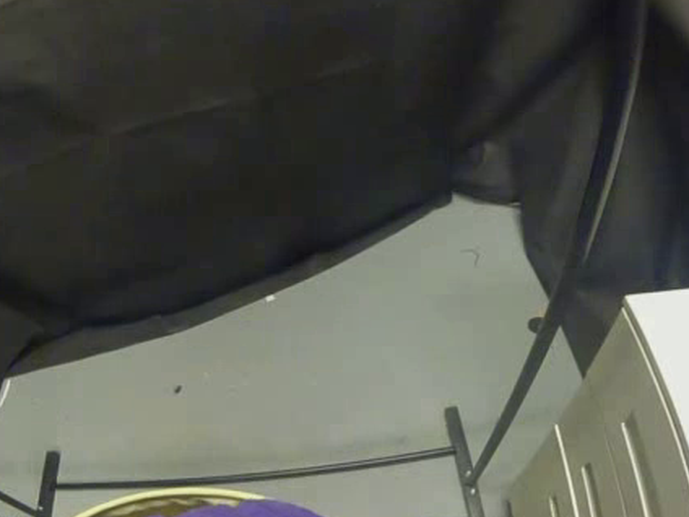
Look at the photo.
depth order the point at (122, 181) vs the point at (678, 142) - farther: the point at (122, 181)
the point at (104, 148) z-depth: 0.924 m
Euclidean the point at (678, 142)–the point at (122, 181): 1.073 m
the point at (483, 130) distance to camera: 1.217 m
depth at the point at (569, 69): 1.043 m
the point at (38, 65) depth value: 0.759 m
